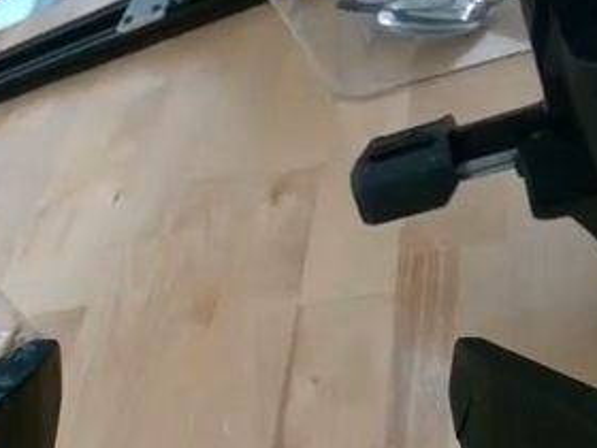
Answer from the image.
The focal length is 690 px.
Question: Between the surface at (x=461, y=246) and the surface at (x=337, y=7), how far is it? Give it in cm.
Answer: approx. 18.6 centimetres

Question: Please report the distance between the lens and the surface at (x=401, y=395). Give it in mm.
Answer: approx. 284 millimetres

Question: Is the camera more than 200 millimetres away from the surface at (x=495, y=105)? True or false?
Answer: true

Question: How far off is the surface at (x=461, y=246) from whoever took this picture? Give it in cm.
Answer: approx. 32.3 centimetres

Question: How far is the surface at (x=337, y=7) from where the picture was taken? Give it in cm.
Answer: approx. 43.5 centimetres

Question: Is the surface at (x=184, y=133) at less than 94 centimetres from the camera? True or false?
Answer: true

